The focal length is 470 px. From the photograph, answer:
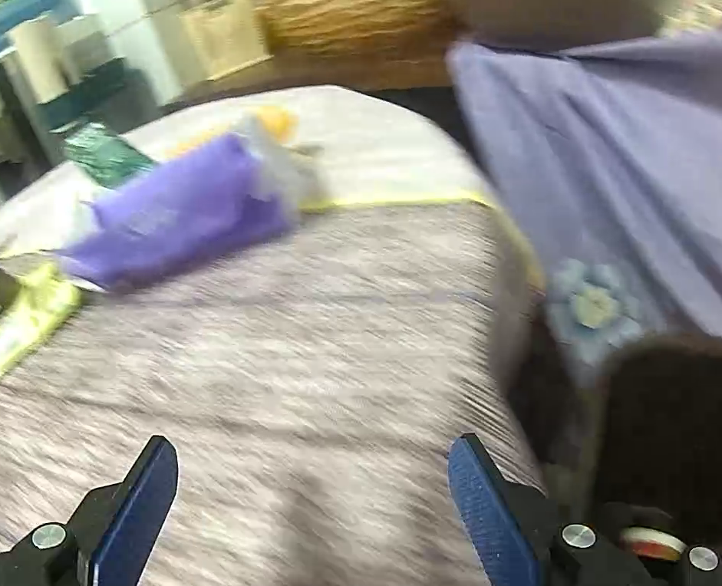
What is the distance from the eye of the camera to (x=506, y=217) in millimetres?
288

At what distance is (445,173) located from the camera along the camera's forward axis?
0.303 metres

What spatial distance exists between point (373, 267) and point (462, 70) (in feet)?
1.268

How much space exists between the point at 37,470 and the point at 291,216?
0.207 m

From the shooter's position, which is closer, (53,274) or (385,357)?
(385,357)

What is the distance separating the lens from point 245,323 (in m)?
0.233

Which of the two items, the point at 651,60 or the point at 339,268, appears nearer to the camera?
the point at 339,268

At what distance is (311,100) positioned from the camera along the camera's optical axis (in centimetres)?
48.7

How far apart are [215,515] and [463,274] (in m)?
0.154

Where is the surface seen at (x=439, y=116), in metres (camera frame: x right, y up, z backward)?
(0.104, 0.227, -0.576)

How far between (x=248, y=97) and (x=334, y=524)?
56.5 cm

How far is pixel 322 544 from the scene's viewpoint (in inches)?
5.47

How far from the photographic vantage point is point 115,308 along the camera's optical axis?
0.899ft

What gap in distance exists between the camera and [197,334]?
23.5 cm

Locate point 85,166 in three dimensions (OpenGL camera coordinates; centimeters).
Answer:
(-23.7, 11.5, -35.2)

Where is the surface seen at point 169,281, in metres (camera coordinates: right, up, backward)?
(-0.120, 0.008, -0.282)

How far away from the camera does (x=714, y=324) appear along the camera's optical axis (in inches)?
15.64

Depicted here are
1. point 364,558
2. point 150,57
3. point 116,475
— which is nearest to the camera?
point 364,558

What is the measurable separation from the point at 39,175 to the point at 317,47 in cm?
60.5

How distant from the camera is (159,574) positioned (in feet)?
0.447

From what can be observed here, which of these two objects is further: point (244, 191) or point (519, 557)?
point (244, 191)

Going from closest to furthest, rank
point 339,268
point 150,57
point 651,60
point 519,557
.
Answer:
point 519,557 → point 339,268 → point 651,60 → point 150,57

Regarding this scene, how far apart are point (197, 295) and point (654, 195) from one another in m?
0.438
